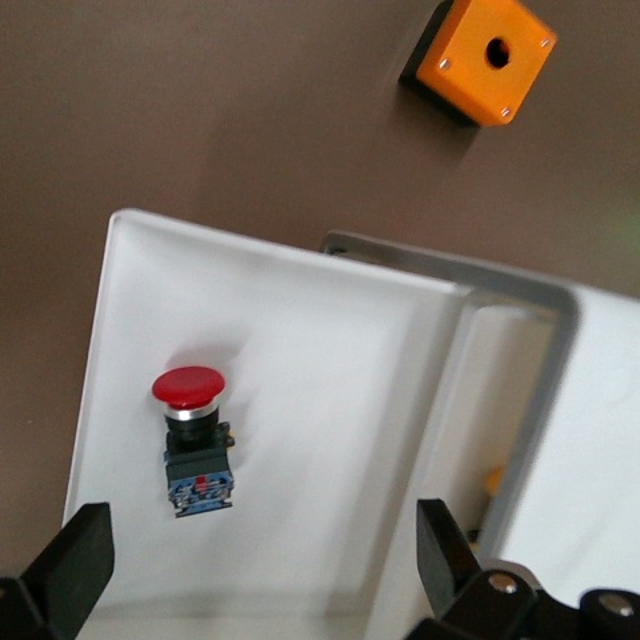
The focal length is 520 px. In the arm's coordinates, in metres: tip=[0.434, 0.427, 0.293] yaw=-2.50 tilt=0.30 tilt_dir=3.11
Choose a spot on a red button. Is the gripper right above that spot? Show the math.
Red button: at (187, 387)
Going straight down, the gripper lands at: (220, 357)
Error right in the image ≈ -0.019 m
Error up in the image ≈ -0.006 m
Image right, in the arm's axes = (cos(yaw), sin(yaw)) = (cos(-2.50), sin(-2.50)) = (-0.801, -0.598)
Image up, in the arm's axes = (-sin(yaw), cos(yaw)) = (0.598, -0.801)
Move = error right * image right + error up * image up = -0.019 * (-0.801, -0.598) + (-0.006) * (0.598, -0.801) = (0.012, 0.016) m
New position = tip + move = (0.434, 0.427) + (0.012, 0.016) = (0.446, 0.443) m
Length of the move = sqrt(0.012^2 + 0.016^2) = 0.02000 m
Lined up (within 0.02 m)? 0.02000 >= 0.02, so no
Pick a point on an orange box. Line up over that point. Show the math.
Orange box: at (487, 54)
Going straight down, the gripper lands at: (220, 357)
Error right in the image ≈ 0.218 m
Error up in the image ≈ 0.183 m
Image right, in the arm's axes = (cos(yaw), sin(yaw)) = (cos(-2.50), sin(-2.50)) = (-0.801, -0.598)
Image up, in the arm's axes = (-sin(yaw), cos(yaw)) = (0.598, -0.801)
Move = error right * image right + error up * image up = 0.218 * (-0.801, -0.598) + 0.183 * (0.598, -0.801) = (-0.065, -0.277) m
New position = tip + move = (0.434, 0.427) + (-0.065, -0.277) = (0.369, 0.150) m
Length of the move = sqrt((-0.065)^2 + (-0.277)^2) = 0.285 m
Lined up to begin with (within 0.02 m)? 0.285 >= 0.02, so no
